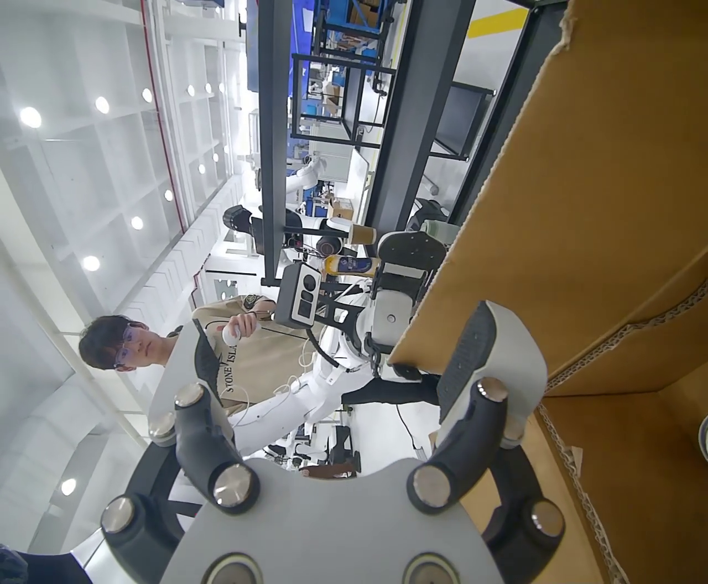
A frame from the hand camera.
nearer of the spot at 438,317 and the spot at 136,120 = The spot at 438,317
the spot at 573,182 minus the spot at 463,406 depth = 2.5 cm
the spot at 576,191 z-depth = 10.1 cm
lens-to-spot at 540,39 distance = 64.2 cm
